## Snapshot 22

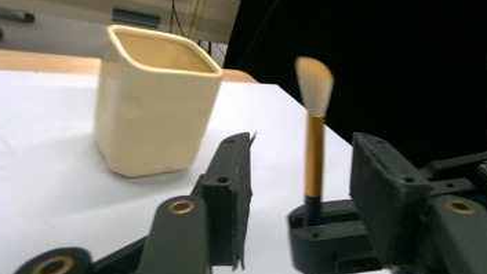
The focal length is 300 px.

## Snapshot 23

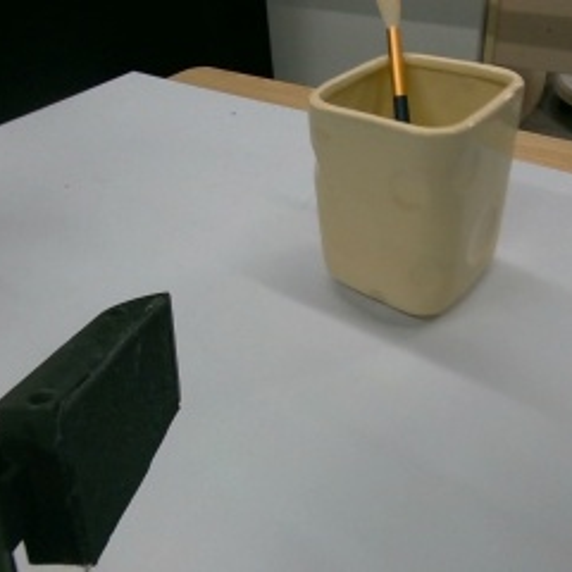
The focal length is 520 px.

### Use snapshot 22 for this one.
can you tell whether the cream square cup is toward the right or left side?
Left

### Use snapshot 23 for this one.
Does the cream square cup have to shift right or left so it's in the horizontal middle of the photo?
Left

